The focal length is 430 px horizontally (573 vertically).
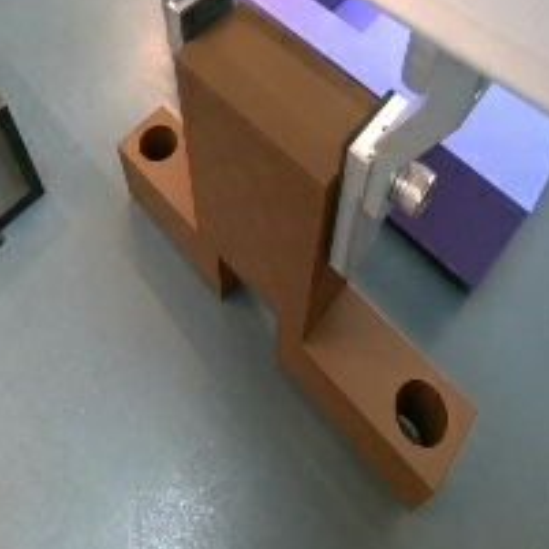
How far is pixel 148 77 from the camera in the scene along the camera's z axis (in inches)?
10.58

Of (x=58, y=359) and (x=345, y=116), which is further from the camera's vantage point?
(x=58, y=359)

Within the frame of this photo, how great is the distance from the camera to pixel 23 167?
0.691 ft

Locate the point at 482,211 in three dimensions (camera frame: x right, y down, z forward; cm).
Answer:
(9.0, -2.1, 18.9)

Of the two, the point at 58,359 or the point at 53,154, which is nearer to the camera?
the point at 58,359

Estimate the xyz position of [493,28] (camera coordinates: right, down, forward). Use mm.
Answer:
(34, -29, 67)

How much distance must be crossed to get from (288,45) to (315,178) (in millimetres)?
41

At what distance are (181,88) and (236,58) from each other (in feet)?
0.07

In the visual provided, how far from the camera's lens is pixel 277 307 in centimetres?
16.9

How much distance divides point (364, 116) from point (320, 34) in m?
0.11

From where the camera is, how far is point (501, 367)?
20.8 cm

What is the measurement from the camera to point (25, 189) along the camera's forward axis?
8.71 inches

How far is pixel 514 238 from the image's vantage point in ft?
0.78

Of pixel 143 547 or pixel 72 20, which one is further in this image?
pixel 72 20

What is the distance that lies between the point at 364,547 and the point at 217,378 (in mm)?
81

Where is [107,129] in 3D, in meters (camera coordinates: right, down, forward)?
(-0.100, -0.065, 0.250)

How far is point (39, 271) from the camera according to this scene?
0.689 ft

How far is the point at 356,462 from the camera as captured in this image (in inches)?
7.31

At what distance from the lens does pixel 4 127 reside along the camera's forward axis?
0.19 meters

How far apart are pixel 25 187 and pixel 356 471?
0.654ft

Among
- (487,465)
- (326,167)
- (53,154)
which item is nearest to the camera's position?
(326,167)

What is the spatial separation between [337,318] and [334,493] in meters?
0.06

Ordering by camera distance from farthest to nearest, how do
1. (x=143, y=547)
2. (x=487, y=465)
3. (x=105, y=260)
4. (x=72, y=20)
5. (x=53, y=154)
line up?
(x=72, y=20)
(x=53, y=154)
(x=105, y=260)
(x=487, y=465)
(x=143, y=547)
